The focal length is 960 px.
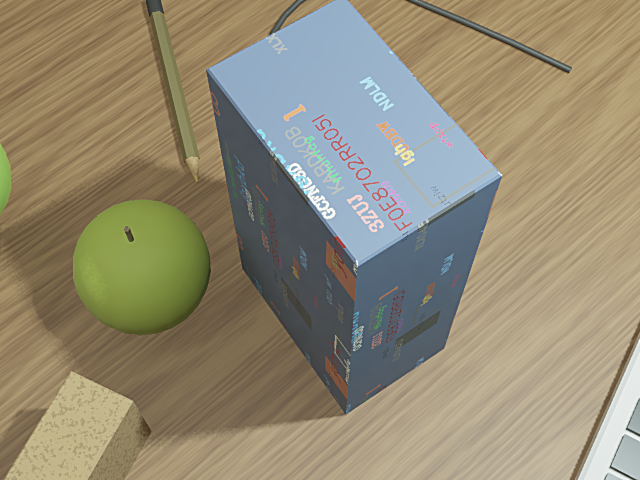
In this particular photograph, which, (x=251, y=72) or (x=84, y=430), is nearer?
(x=251, y=72)

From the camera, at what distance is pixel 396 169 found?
302 mm

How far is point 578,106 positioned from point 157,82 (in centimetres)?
22.5

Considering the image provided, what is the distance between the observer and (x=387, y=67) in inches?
12.59

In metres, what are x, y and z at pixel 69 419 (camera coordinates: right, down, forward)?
(-0.101, 0.072, 0.384)

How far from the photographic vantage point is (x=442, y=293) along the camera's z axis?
1.212ft

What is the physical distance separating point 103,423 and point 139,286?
0.195 feet

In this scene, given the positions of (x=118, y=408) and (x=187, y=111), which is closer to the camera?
(x=118, y=408)

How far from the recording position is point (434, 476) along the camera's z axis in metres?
0.42

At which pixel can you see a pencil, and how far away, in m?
(174, 87), 0.504 m

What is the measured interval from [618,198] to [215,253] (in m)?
0.20

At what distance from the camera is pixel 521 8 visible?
0.54 meters

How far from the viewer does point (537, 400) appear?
0.44 meters

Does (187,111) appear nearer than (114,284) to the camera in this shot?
No

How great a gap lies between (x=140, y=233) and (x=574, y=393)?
0.21 m

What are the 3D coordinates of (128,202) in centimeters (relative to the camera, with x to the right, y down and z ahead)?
(-8.6, -1.7, 42.8)

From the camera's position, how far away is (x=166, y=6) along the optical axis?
53.8cm

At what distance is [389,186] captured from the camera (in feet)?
0.98
